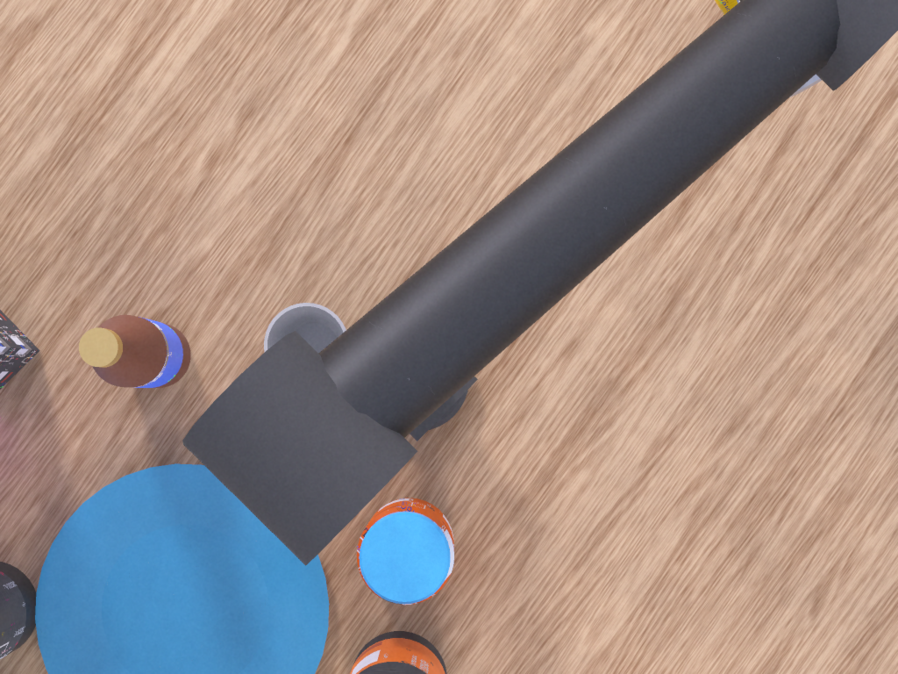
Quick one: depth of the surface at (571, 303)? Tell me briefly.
1.35 m, roughly.
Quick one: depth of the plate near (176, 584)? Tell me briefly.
1.34 m, roughly.
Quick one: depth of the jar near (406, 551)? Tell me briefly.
1.22 m, roughly.
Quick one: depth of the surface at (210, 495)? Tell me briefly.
1.33 m, roughly.
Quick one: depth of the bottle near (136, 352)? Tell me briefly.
1.18 m, roughly.
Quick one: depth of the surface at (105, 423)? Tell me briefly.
1.35 m, roughly.
